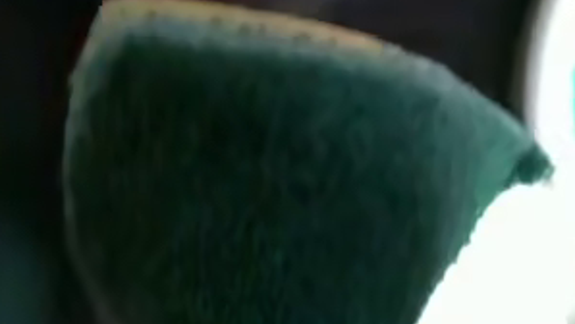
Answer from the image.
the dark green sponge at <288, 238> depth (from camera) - 7cm
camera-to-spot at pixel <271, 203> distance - 7cm
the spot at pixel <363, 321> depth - 7cm
